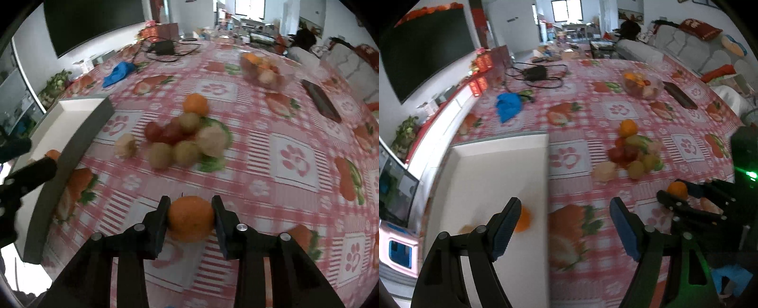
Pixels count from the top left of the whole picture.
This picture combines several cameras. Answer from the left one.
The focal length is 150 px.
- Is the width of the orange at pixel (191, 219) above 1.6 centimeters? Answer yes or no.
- yes
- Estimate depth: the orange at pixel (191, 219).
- approx. 9.1 centimeters
